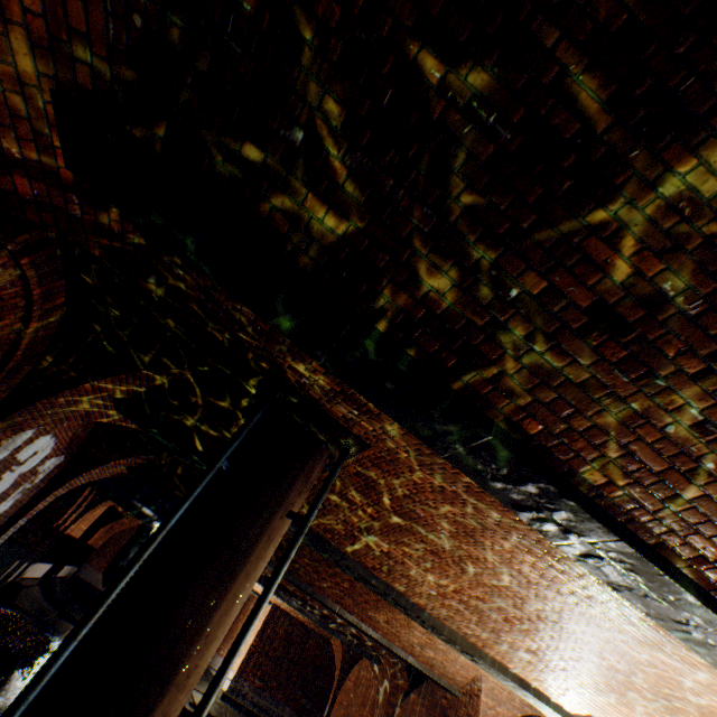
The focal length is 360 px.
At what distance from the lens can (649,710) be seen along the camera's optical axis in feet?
19.7

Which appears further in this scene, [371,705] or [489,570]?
[371,705]

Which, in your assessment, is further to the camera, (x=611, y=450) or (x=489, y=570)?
(x=489, y=570)

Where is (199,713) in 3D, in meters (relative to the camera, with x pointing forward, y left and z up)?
(2.64, 1.17, -2.61)

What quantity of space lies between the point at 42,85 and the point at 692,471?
4.69 metres

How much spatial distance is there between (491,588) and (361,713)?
50.9 feet

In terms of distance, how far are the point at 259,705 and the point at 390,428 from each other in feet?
66.7

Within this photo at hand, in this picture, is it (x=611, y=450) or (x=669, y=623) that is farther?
(x=669, y=623)

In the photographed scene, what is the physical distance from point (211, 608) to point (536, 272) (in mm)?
3570

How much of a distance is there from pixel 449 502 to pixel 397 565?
2.81 metres

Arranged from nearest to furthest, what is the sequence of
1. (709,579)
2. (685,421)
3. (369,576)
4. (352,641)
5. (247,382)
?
1. (685,421)
2. (709,579)
3. (247,382)
4. (369,576)
5. (352,641)

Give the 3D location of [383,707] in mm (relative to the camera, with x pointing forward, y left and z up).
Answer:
(14195, -998, -13818)

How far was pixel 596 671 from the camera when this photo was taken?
19.3ft

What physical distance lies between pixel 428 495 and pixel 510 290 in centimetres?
310

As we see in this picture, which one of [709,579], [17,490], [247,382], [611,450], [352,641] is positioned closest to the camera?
[611,450]

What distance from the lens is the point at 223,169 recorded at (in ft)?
7.34

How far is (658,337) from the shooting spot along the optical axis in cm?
195

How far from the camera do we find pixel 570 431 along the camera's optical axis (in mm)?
2441

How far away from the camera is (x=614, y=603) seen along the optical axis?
3820 mm

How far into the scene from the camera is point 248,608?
21109mm

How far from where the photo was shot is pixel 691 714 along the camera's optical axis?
5.38 m

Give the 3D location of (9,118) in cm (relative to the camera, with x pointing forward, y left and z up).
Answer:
(226, 220, 151)

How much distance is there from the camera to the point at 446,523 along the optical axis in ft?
15.6
